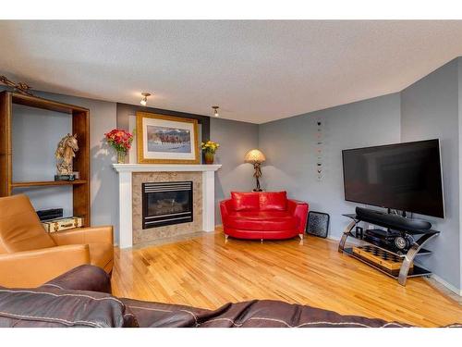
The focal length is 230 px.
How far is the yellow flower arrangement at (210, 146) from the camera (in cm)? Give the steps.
Endpoints: (200, 145), (219, 147)
True size: about 35.3 cm
Size in pixels = sqrt((219 - 200)^2 + (147 - 145)^2) = 19 px
Distance = focal length * true size / size in pixels = 230 * 35.3 / 19 = 427.3 cm
